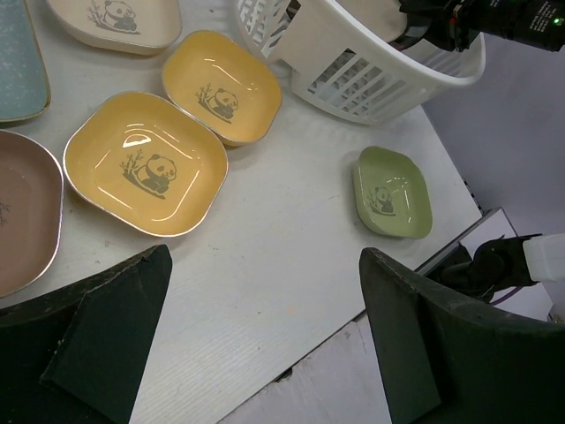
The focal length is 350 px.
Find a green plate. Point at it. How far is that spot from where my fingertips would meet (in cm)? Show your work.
Where the fingertips would meet: at (263, 254), depth ≈ 14.9 cm
Green plate: at (393, 193), depth ≈ 56.8 cm
Forward = object depth − fingertip depth = 56.8 − 14.9 = 41.9 cm
Right of the fingertips ≈ 19.8 cm
Down from the fingertips ≈ -5.2 cm
Straight-line distance = √(forward² + right² + down²) = √(41.9² + 19.8² + (-5.2)²) = 46.6 cm
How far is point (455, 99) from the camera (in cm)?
70.9
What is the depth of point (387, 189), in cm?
56.6
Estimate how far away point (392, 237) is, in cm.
53.8
